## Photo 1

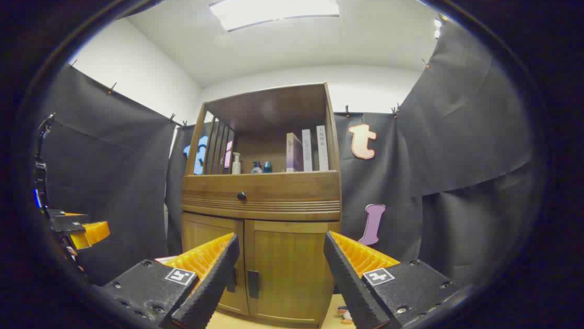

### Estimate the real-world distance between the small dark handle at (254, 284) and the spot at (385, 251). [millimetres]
889 millimetres

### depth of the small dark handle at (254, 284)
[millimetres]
387 millimetres

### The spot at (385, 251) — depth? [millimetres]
833 millimetres

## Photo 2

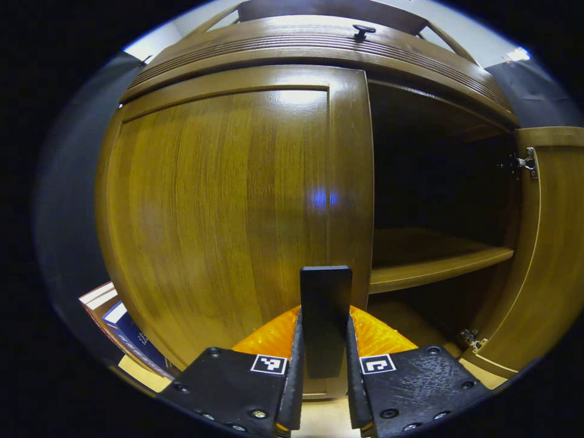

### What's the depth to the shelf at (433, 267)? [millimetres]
151 millimetres

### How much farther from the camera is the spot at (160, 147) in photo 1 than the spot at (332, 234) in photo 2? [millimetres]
893 millimetres

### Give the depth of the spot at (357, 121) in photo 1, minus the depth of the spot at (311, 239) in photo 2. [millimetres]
1000 millimetres

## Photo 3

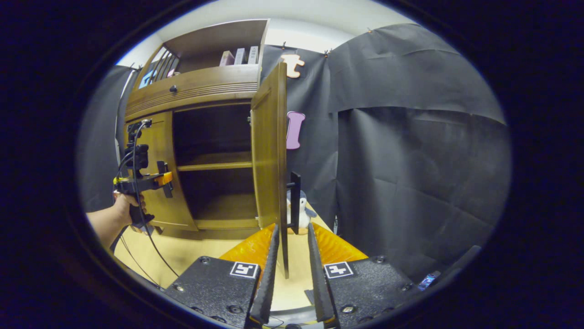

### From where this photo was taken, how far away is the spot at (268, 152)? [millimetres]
199 millimetres

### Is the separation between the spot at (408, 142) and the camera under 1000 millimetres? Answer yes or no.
yes

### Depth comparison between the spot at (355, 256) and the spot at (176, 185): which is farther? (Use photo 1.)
the spot at (176, 185)

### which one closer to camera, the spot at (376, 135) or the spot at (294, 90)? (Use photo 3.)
the spot at (376, 135)

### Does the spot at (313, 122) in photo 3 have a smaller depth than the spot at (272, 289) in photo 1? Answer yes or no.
no

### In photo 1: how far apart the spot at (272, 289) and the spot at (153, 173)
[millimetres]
1171 millimetres

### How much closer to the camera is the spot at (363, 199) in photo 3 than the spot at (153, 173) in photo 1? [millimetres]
159 millimetres

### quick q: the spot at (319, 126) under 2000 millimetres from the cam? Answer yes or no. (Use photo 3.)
yes

